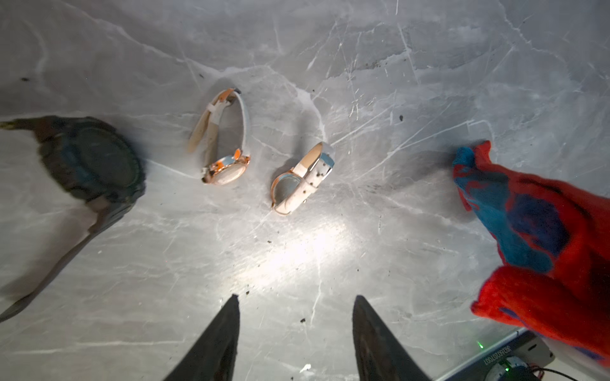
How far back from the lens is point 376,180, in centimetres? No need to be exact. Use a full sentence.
The estimated depth of point 376,180 from the camera is 21 centimetres.

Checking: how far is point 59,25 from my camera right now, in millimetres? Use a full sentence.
Looking through the camera, point 59,25 is about 136 millimetres away.

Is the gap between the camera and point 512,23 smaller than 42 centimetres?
Yes.

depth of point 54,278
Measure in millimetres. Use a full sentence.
Seen from the camera, point 54,278 lies at a depth of 165 millimetres.

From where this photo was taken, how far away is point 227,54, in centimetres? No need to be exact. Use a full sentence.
The z-distance from the camera to point 227,54 is 16 centimetres.

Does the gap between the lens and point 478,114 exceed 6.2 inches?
Yes.

